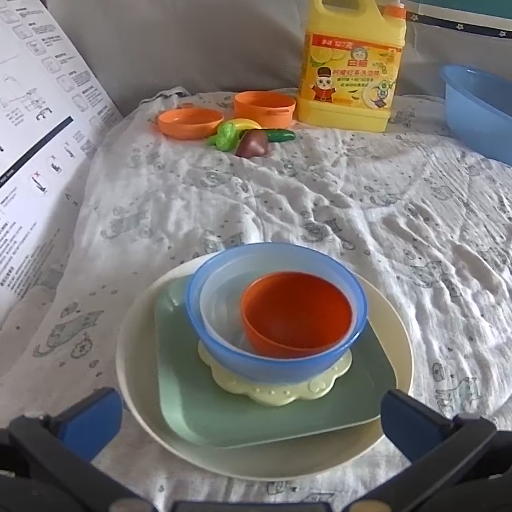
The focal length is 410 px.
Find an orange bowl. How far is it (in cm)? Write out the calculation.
Position in the image: (295, 313)
Endpoints: (240, 314), (352, 314)
Size in the image = 352 - 240 = 112 px
Real size ≈ 6.6 cm
Depth = focal length * real size / size in the image = 410 * 6.6 / 112 = 24.2 cm
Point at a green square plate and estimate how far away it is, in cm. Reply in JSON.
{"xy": [190, 406], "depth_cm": 23.0}
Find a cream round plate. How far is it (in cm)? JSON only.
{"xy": [134, 378], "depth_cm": 23.4}
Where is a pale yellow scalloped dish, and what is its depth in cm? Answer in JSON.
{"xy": [272, 391], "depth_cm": 22.9}
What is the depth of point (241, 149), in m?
0.48
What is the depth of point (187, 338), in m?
0.27
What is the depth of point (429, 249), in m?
0.36
